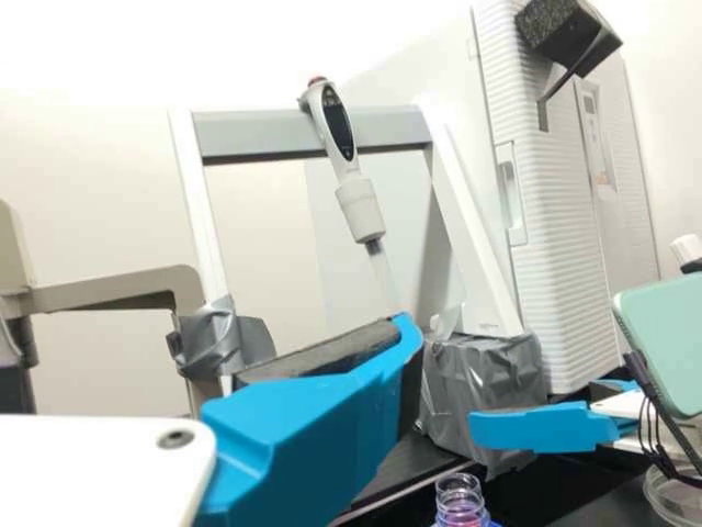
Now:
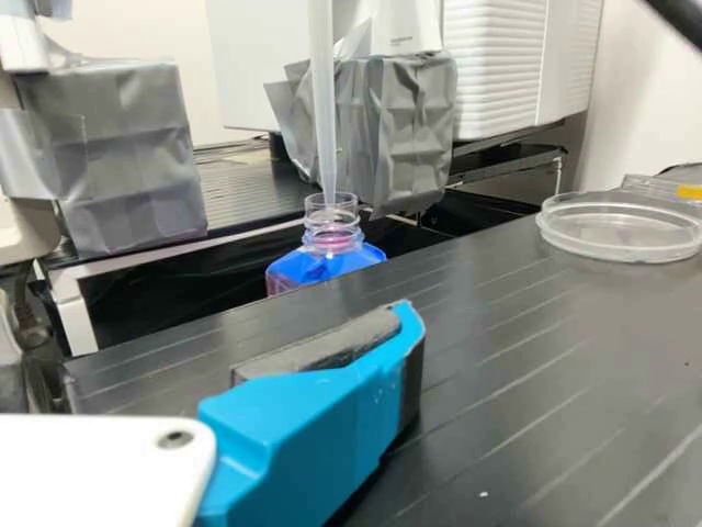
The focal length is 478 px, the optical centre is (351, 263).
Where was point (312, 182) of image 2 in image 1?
[423, 434]
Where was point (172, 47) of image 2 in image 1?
[288, 299]
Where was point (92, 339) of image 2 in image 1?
out of view
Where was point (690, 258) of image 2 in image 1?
out of view
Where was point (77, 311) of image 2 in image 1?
out of view
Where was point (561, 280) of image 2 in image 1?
out of view
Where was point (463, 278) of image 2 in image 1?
out of view
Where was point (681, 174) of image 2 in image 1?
out of view
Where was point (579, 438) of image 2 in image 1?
out of view
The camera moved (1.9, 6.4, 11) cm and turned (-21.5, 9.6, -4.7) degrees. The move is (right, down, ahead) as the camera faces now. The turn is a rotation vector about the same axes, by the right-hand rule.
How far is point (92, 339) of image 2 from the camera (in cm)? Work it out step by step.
In image 1: out of view, so can't triangulate
Estimated depth ~ 32.7 cm
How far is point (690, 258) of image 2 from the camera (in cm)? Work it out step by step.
In image 1: out of view, so can't triangulate
Estimated depth ~ 27.4 cm
